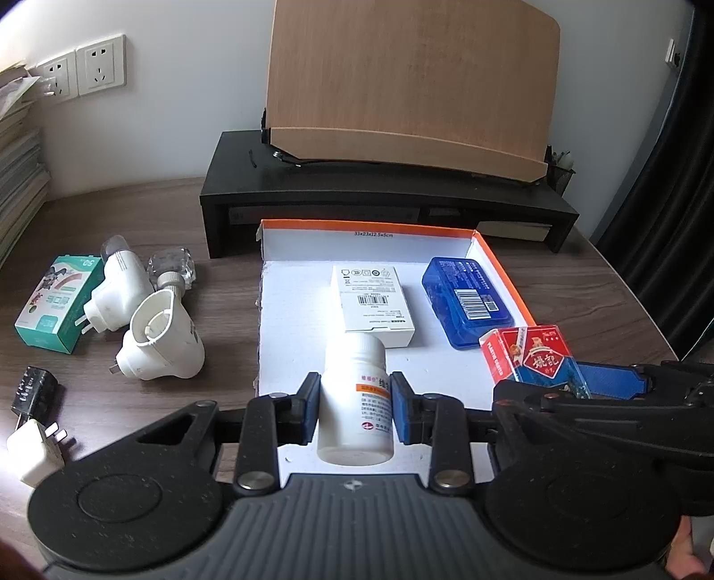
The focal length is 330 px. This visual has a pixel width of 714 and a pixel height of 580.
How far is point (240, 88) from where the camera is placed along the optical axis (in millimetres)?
378

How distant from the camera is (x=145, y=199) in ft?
1.297

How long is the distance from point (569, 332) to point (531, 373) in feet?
0.766

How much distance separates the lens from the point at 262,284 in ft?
1.022

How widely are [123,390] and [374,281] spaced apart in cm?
23.5

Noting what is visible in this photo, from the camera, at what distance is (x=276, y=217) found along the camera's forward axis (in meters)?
0.320

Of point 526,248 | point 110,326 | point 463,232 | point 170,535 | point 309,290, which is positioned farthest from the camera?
point 526,248

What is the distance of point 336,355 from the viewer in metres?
0.147

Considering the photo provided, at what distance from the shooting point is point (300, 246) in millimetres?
326

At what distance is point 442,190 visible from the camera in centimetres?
34.9

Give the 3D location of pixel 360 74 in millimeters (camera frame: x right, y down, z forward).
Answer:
(6, -252, 302)

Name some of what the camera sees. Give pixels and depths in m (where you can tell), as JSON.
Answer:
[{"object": "white pill bottle", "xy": [354, 396], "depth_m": 0.130}, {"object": "green carton", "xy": [56, 307]}]

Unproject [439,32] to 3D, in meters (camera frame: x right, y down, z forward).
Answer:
(0.099, -0.321, 0.286)

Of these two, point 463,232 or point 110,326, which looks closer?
point 110,326

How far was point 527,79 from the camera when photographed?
0.334m

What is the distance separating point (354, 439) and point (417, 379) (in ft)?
0.505

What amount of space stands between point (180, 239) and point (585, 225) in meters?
0.943

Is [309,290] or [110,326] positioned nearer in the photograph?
[110,326]
